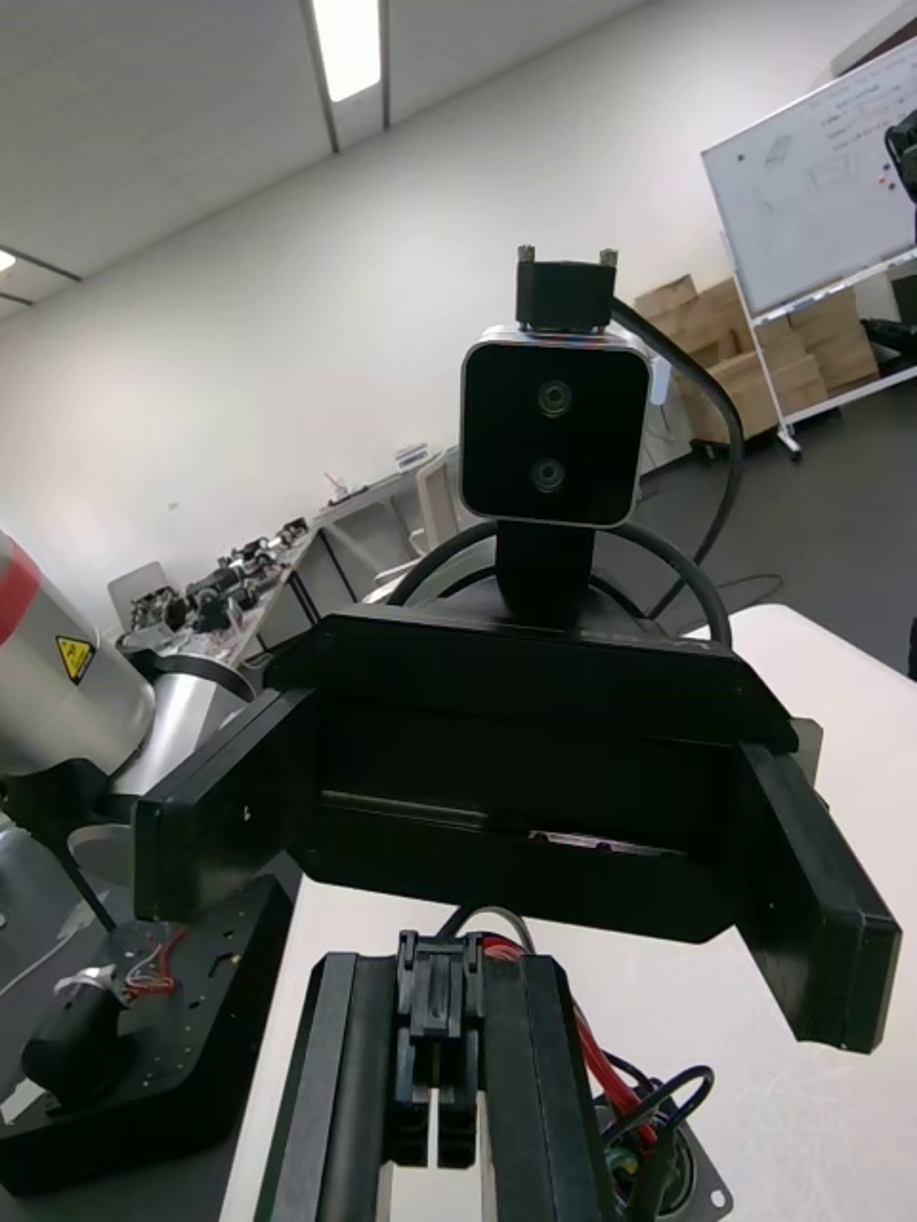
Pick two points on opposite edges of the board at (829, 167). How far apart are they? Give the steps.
Actual span: about 86.9 cm
Opposite edges: (801, 102), (872, 264)
Apparent span = sqrt((872 - 801)^2 + (264 - 102)^2) = 177 px
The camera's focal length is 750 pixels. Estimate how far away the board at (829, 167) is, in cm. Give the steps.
Distance = focal length * actual span / apparent span = 750 * 86.9 / 177 = 368.2 cm
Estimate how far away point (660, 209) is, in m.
4.514
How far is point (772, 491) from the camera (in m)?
3.837
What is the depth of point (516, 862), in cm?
16.7
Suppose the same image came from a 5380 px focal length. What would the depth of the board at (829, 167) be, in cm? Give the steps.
Distance = focal length * actual span / apparent span = 5380 * 86.9 / 177 = 2641.4 cm
